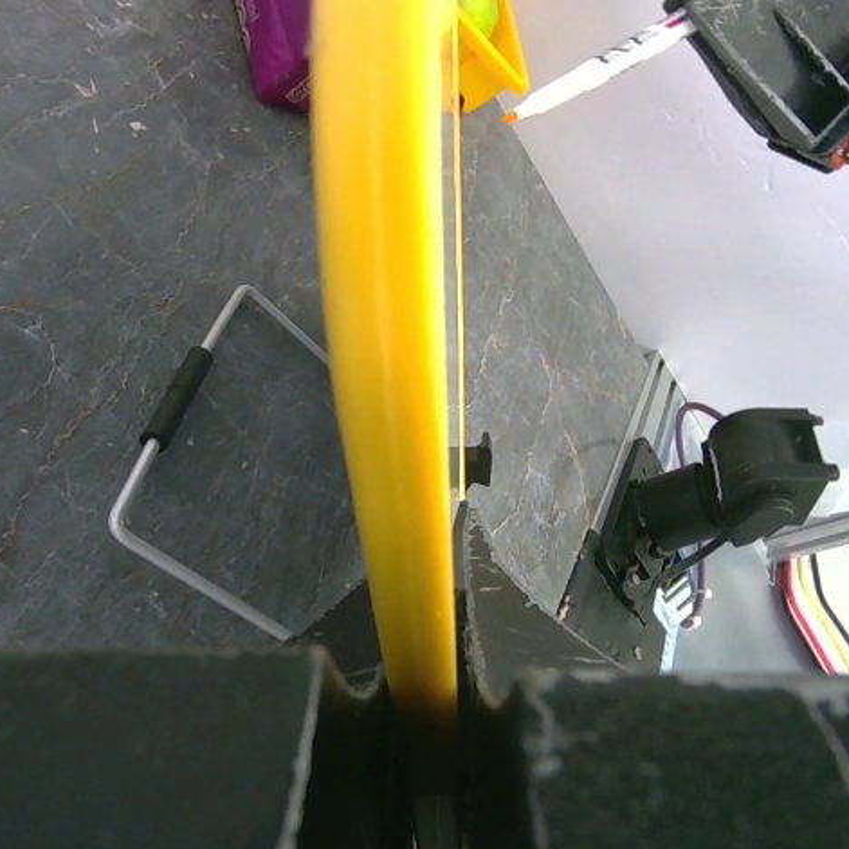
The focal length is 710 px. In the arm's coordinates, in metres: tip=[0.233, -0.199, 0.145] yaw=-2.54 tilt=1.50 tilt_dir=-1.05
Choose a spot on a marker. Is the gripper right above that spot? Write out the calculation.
Marker: at (669, 31)
Where the gripper would land: (124, 662)
Gap right in the image ≈ 0.064 m
Gap up in the image ≈ 0.212 m
Image right, in the arm's axes = (cos(yaw), sin(yaw)) = (cos(-2.54), sin(-2.54)) = (-0.824, -0.566)
Image up, in the arm's axes = (-sin(yaw), cos(yaw)) = (0.566, -0.824)
Move = gap right × image right + gap up × image up = 0.064 × (-0.824, -0.566) + 0.212 × (0.566, -0.824) = (0.067, -0.211) m
Target = tip + move = (0.233, -0.199) + (0.067, -0.211) = (0.300, -0.410) m
Length of the move = √(0.067² + (-0.211)²) = 0.221 m
Lined up (within 0.02 m)? 0.221 ≥ 0.02, so no
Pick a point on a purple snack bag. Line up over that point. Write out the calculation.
Purple snack bag: at (276, 67)
Where the gripper would land: (124, 662)
Gap right in the image ≈ -0.007 m, after correcting for the viewing angle (in raw pixels, the point is right of the landing spot)
Gap up in the image ≈ 0.319 m
Image right, in the arm's axes = (cos(yaw), sin(yaw)) = (cos(-2.54), sin(-2.54)) = (-0.824, -0.566)
Image up, in the arm's axes = (-sin(yaw), cos(yaw)) = (0.566, -0.824)
Move = gap right × image right + gap up × image up = -0.007 × (-0.824, -0.566) + 0.319 × (0.566, -0.824) = (0.186, -0.259) m
Target = tip + move = (0.233, -0.199) + (0.186, -0.259) = (0.419, -0.458) m
Length of the move = √(0.186² + (-0.259)²) = 0.319 m
Lined up before the move (within 0.02 m)? 0.319 ≥ 0.02, so no
